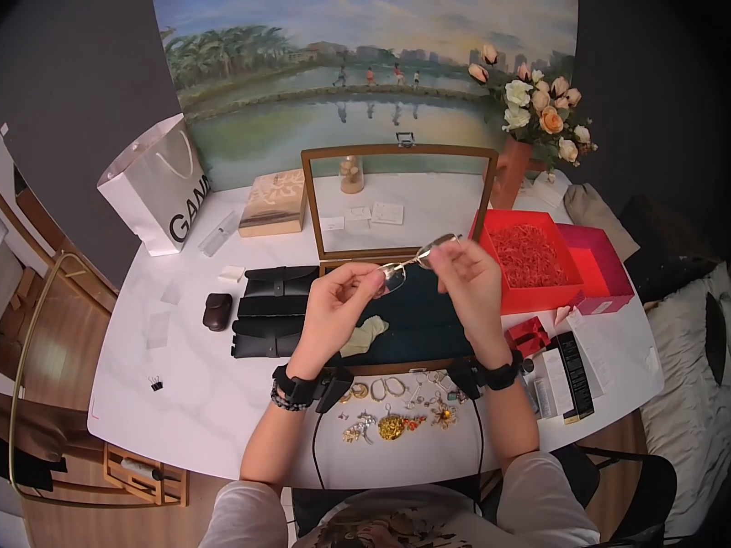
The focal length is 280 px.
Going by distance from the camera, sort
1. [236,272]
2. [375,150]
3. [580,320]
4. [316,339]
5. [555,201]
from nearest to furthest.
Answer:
[316,339] → [375,150] → [580,320] → [236,272] → [555,201]

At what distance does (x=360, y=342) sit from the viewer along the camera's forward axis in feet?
1.619

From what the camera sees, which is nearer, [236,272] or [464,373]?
[464,373]

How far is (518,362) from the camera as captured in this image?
12.06 inches

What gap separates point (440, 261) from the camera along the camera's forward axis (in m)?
0.292

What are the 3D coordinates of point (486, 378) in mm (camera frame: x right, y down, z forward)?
(161, 133, 325)

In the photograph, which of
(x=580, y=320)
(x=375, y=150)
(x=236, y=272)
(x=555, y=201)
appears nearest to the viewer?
(x=375, y=150)

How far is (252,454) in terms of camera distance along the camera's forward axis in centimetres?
30.8

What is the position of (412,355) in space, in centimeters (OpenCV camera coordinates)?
(8.9, 15.1, 50.5)

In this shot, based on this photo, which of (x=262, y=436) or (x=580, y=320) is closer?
(x=262, y=436)

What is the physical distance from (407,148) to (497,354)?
0.348 m

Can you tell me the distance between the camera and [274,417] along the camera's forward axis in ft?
1.012

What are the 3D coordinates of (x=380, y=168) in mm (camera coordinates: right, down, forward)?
(50, -334, 841)

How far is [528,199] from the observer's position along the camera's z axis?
806 mm

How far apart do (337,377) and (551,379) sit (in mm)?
412

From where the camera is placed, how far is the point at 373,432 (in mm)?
424

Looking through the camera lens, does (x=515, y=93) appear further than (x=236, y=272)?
No

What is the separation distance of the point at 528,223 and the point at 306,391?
64.6 centimetres

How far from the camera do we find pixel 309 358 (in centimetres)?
30.9

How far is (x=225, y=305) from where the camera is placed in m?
0.545

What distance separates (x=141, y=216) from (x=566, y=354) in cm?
107.7

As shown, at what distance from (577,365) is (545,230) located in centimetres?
35.5

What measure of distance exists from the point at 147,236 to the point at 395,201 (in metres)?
0.738
